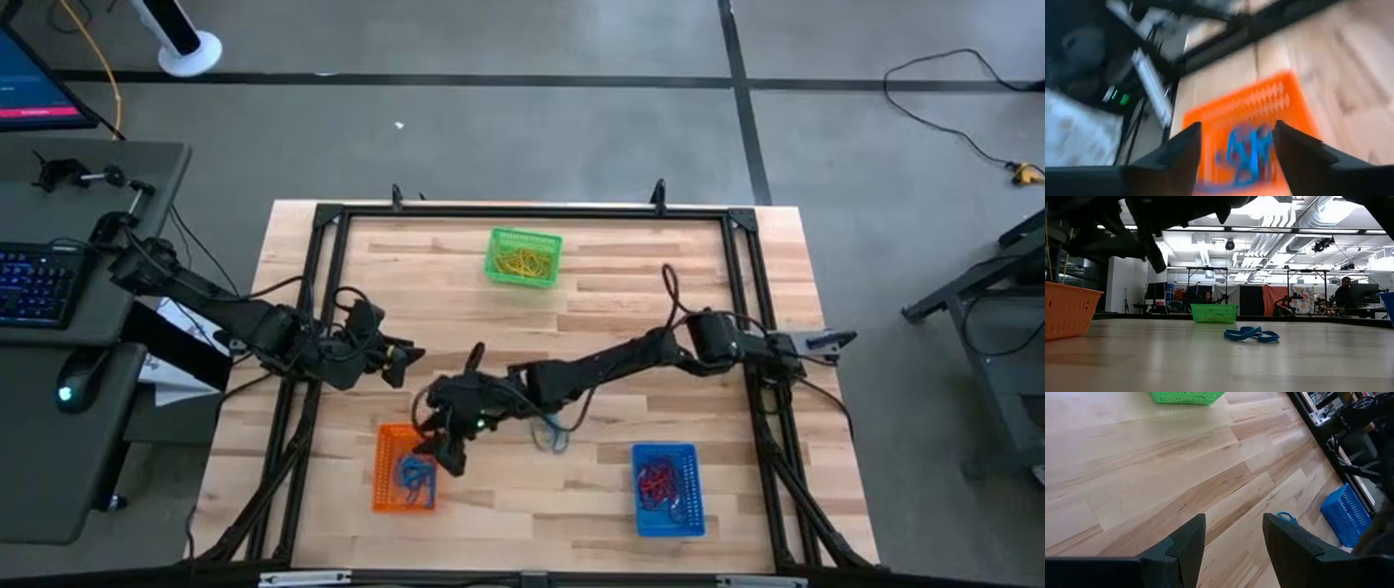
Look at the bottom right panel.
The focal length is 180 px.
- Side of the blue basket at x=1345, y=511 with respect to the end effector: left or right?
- Right.
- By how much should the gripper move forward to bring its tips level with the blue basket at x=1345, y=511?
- Roughly 0.291 m.
